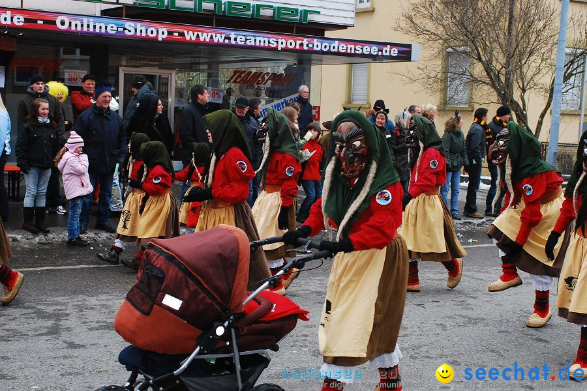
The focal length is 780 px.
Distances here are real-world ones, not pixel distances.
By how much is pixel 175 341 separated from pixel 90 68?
11.6 meters

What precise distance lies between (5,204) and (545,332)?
752 cm

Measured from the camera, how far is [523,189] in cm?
713

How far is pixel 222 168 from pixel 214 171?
92mm

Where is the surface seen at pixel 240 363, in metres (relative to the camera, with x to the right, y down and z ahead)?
(-0.32, 1.02, 4.73)

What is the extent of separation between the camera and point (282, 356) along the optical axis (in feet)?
20.2

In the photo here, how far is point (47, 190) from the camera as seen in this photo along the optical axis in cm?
1206

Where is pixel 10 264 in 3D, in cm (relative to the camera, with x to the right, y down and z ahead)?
(-333, 82, 920)

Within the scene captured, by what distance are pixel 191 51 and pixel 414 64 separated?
44.6ft

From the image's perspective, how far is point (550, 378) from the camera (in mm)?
5930

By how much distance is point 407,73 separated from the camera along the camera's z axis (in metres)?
28.0

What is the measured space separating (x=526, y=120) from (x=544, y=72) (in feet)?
15.3

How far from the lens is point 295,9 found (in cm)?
1608

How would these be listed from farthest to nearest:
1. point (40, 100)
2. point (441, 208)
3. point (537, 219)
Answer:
point (40, 100)
point (441, 208)
point (537, 219)

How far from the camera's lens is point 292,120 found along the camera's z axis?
34.4 ft

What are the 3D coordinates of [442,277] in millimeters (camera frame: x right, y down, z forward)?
(1805, 999, 9445)

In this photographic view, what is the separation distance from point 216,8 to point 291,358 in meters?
10.3

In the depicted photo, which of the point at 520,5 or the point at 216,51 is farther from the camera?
the point at 520,5

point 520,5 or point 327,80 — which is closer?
point 520,5

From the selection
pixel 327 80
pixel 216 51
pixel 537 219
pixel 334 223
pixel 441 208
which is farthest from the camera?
pixel 327 80

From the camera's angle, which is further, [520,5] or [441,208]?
[520,5]

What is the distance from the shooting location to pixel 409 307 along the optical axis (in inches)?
310

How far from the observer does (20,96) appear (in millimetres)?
14320
